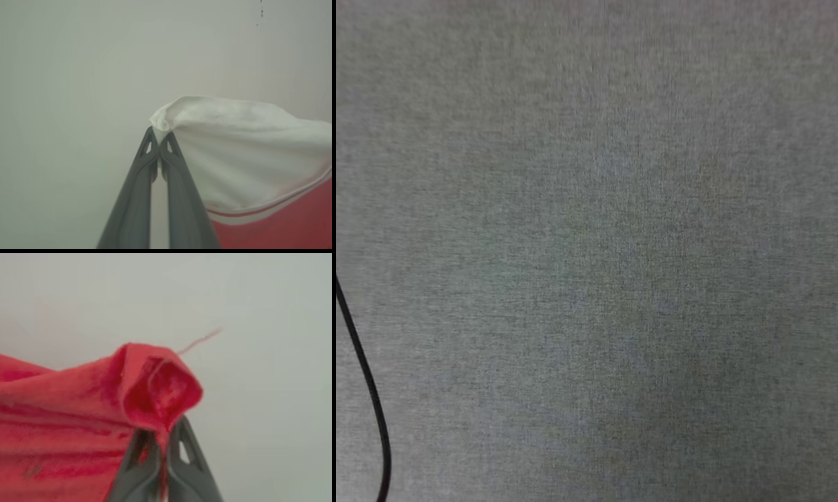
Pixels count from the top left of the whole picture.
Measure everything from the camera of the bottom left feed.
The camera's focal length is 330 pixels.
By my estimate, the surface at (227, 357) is 27.0 cm from the camera.
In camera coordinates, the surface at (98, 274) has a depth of 24.9 cm.
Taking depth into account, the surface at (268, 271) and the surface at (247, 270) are 1.5 cm apart.
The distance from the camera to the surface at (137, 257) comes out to 24.2 cm.
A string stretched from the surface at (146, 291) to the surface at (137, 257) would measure 2.4 cm.
